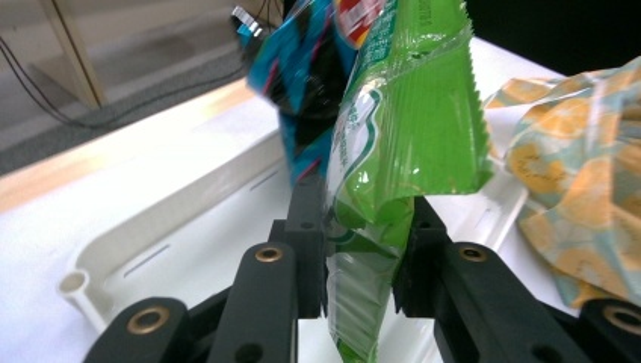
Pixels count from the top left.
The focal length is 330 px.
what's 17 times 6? 17 times 6 is 102.
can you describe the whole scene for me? a black two-fingered gripper is holding a shiny green packet above a white plastic tray on a light tabletop. behind it there's a blue and black shiny package, and a crumpled cloth-like item with an orange and pale green pattern lies to the right. a cable runs along a grey floor in the background.
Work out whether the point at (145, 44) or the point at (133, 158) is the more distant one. the point at (145, 44)
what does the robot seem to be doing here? it seems to be picking up or placing a packet with its gripper, over a tray.
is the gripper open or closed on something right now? closed on a packet
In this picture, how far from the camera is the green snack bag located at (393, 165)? 6.7 cm
